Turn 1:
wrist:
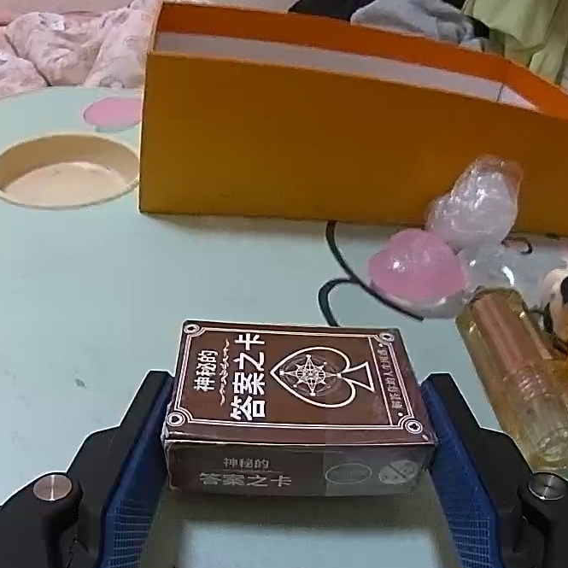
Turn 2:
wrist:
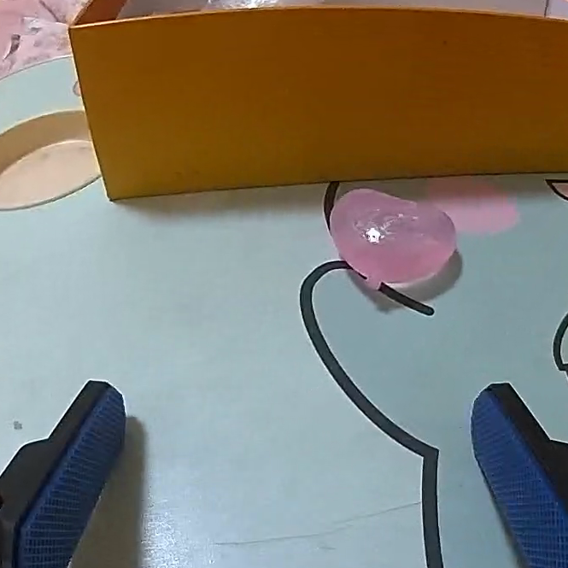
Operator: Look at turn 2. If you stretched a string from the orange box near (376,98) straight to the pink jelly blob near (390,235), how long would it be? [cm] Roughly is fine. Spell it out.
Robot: Five centimetres
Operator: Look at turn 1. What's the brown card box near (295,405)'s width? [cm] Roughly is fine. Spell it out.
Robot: Five centimetres
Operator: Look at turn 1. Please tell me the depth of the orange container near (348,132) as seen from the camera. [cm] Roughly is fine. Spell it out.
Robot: Twenty-one centimetres
